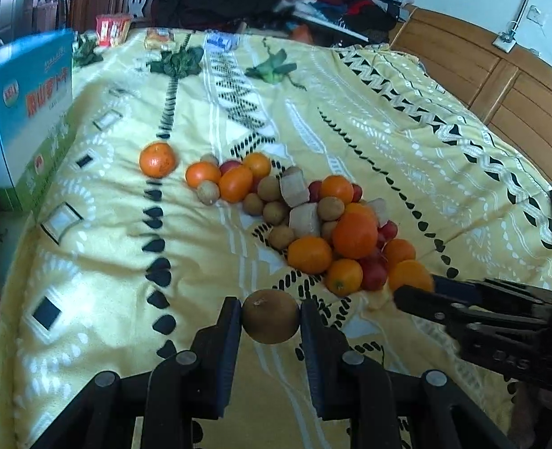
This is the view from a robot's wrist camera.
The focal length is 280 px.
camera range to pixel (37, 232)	174 mm
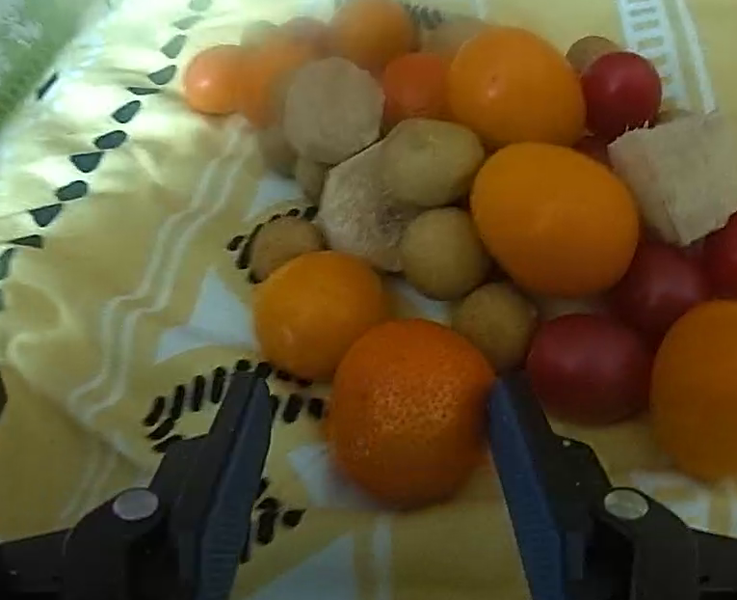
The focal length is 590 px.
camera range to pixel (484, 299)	144 mm
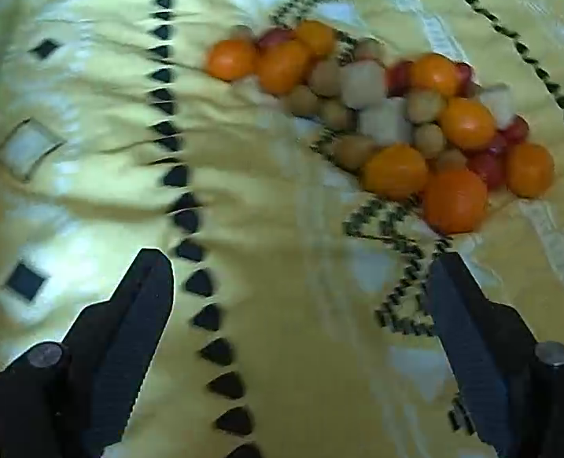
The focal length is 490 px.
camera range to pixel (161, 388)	212 mm
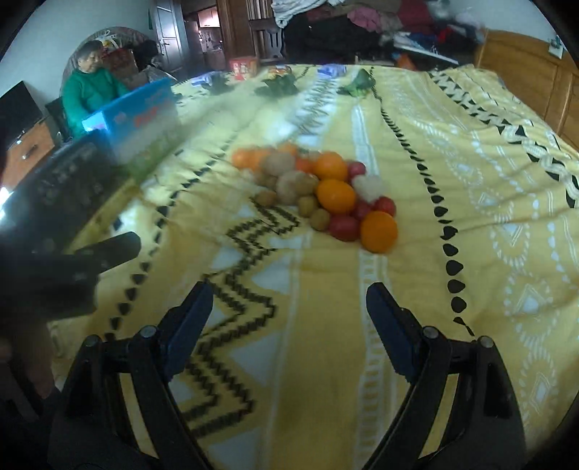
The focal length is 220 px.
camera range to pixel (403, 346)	66 mm
